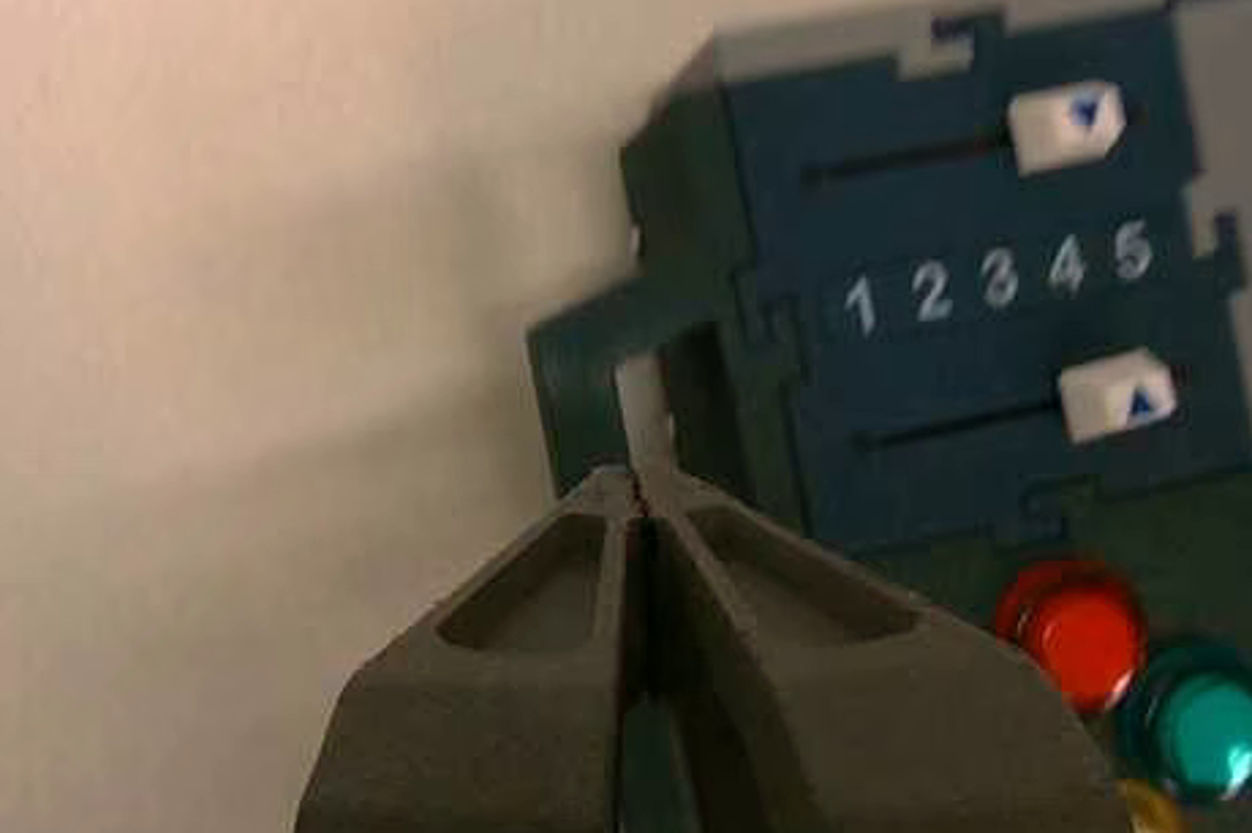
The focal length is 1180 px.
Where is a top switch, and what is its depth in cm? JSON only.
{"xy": [1068, 121], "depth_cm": 24.8}
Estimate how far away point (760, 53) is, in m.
0.249
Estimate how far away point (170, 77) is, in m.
0.318
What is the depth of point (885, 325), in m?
0.248
